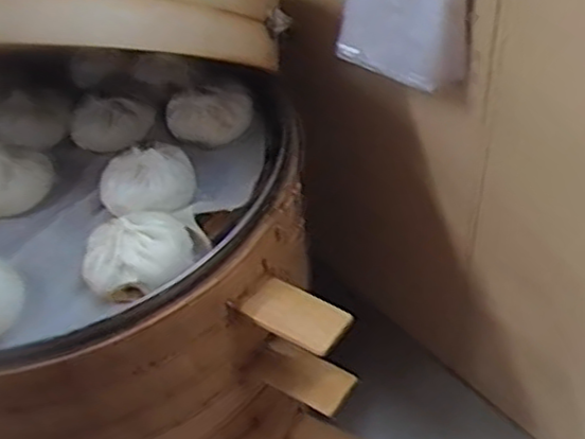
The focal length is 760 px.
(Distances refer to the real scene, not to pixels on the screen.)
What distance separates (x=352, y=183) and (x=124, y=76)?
0.27 meters

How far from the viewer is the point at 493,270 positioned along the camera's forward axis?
79.2 cm

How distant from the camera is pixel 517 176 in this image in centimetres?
70.7

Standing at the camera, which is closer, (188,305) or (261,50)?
(188,305)

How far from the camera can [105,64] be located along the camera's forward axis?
0.78 metres

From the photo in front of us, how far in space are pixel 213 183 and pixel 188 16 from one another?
20.1cm

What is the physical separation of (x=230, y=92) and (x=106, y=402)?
32.5 centimetres

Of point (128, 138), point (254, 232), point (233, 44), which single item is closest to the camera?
point (254, 232)

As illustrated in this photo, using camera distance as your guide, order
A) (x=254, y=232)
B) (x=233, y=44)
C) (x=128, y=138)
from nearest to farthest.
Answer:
1. (x=254, y=232)
2. (x=233, y=44)
3. (x=128, y=138)

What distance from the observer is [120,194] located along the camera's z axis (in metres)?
0.69

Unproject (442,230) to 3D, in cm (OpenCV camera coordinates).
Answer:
(16.1, 1.2, 82.1)

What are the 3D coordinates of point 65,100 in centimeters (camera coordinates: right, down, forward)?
(-23.9, -12.5, 79.9)

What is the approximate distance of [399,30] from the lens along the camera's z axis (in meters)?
0.66

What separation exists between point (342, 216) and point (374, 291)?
105 millimetres

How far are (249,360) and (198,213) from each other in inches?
5.46

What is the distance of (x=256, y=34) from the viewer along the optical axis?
0.69 meters

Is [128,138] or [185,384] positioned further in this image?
[128,138]

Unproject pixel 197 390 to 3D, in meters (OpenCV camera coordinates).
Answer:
(-0.082, 0.147, 0.656)

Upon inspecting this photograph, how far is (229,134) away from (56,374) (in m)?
0.31

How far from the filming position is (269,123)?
77.4 cm

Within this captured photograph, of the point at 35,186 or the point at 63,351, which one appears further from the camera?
the point at 35,186

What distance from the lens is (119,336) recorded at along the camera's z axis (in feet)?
1.86

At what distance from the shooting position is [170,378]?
2.050ft
